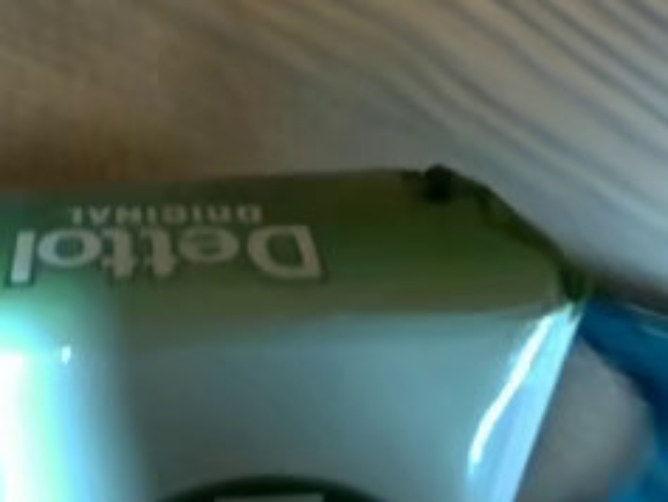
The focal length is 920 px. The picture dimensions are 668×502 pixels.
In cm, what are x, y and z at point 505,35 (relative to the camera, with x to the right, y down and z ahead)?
(2.0, -2.5, 11.3)

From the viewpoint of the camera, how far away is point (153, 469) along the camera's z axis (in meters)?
0.06

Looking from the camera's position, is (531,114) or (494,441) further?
(531,114)

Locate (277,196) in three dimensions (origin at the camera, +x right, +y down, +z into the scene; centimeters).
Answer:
(-0.5, -0.4, 7.1)

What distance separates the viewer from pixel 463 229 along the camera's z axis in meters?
0.07

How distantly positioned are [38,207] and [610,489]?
11.4cm

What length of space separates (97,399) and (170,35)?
2.32 inches

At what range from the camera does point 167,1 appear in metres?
0.10

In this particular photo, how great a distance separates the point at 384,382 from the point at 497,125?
6.7 cm

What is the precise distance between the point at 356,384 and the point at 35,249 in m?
0.02

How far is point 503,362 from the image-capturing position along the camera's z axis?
0.06m

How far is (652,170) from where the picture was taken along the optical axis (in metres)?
0.13

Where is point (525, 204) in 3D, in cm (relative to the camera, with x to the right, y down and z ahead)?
(2.4, -0.6, 12.4)

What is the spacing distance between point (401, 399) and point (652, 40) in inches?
3.00

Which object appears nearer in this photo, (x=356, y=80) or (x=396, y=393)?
(x=396, y=393)

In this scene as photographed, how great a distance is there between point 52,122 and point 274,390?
0.197 ft

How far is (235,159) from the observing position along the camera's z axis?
0.365ft

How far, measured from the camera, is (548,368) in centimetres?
6.2

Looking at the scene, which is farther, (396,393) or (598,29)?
(598,29)

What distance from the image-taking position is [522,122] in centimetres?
11.9

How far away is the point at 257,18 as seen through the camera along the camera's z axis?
104 millimetres
